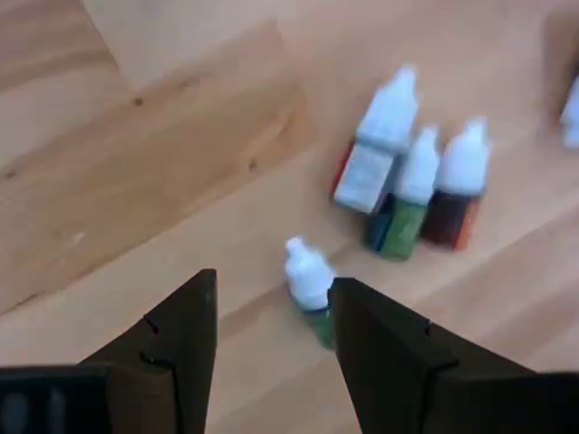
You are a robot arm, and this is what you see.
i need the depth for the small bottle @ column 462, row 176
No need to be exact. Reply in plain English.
Maybe 5 inches.

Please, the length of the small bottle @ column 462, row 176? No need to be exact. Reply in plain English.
Approximately 2 inches.

